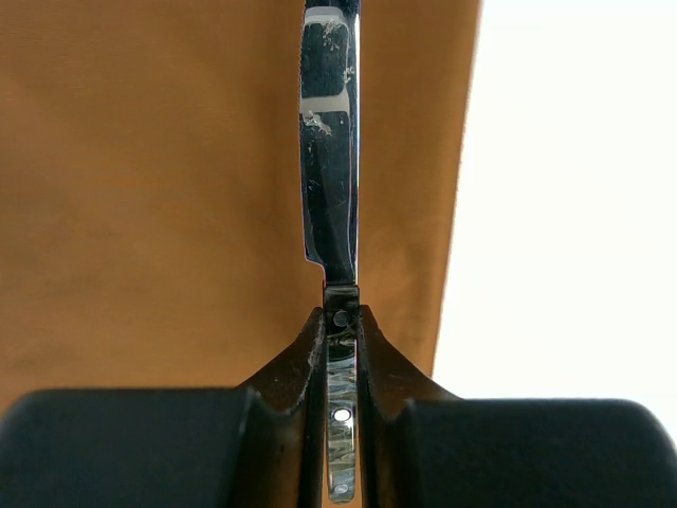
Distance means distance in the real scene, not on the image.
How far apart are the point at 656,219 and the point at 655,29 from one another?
0.252 feet

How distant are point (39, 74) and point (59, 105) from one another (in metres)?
0.01

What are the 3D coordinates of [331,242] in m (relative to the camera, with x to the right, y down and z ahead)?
(-0.004, -0.004, 0.129)

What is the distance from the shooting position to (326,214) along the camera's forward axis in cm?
12.5

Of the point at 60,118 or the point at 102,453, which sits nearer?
the point at 102,453

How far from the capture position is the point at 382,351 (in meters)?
0.10

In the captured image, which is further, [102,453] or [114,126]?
[114,126]

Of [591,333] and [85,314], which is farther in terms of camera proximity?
[591,333]

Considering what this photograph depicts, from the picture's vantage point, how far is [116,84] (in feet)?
0.45

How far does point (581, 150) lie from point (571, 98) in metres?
0.02

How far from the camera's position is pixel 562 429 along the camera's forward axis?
0.106 ft

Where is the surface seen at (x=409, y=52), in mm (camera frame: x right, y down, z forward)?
(23, -71, 143)

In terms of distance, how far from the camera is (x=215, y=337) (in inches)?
7.03

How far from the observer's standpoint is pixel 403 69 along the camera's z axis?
0.14 meters

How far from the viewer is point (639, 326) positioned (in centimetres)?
20.1

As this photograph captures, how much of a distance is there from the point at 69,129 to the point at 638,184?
22.1cm

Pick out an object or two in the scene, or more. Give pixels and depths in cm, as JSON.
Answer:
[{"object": "knife", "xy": [331, 159], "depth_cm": 11.9}]

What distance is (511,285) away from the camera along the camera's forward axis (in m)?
0.18
